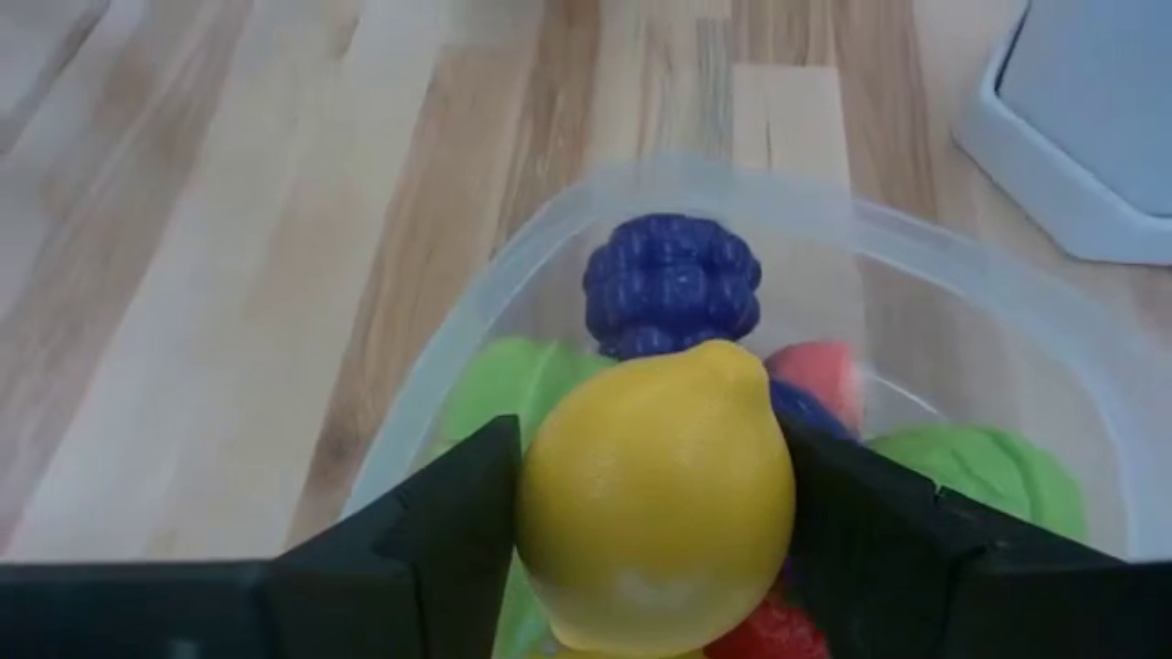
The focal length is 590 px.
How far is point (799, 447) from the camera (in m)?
0.091
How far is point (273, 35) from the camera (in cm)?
27.8
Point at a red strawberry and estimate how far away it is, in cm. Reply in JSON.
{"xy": [779, 634], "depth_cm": 12.4}
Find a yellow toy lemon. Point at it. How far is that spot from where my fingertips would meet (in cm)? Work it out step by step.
Where the fingertips would meet: at (646, 432), depth ≈ 10.9 cm
Yellow toy lemon: at (656, 473), depth ≈ 8.2 cm
Forward = object depth − fingertip depth = 8.2 − 10.9 = -2.7 cm
Right of the fingertips ≈ -0.1 cm
Down from the fingertips ≈ 0.1 cm
Total distance = √(forward² + right² + down²) = √((-2.7)² + (-0.1)² + 0.1²) = 2.7 cm
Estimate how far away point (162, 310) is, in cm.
21.5
